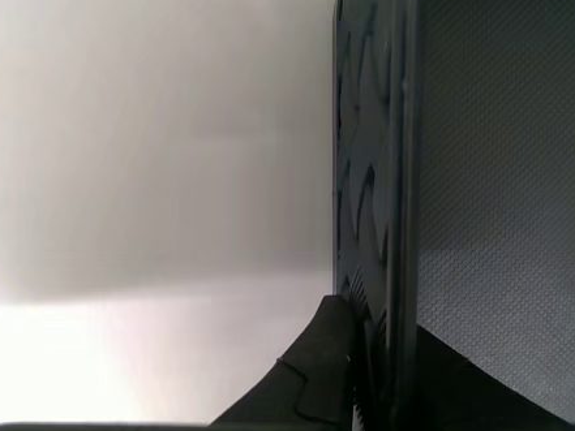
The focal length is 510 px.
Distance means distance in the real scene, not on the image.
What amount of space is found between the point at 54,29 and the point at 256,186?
0.060 meters

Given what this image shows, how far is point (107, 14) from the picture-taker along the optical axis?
0.117m

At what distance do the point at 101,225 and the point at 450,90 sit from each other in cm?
9.6

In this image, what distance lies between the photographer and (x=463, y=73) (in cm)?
13.4

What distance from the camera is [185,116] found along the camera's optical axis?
13.1cm

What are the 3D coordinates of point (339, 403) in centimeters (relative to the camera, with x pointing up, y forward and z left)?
(-2.3, 6.1, -0.6)

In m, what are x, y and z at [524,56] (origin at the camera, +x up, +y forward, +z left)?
(0.042, 0.134, -0.063)

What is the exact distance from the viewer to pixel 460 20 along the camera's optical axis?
13.2cm

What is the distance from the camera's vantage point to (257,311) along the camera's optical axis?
5.65 inches

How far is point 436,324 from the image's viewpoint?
142 mm

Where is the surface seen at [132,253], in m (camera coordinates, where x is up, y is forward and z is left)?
(-0.010, 0.132, 0.039)

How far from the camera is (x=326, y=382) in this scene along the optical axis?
2.59 inches

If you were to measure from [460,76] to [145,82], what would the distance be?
80mm

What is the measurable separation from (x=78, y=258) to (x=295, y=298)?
57 millimetres

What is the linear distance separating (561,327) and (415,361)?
0.333 ft

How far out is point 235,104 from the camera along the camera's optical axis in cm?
13.6

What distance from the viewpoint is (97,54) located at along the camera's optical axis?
118 millimetres

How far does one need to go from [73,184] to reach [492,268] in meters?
0.112
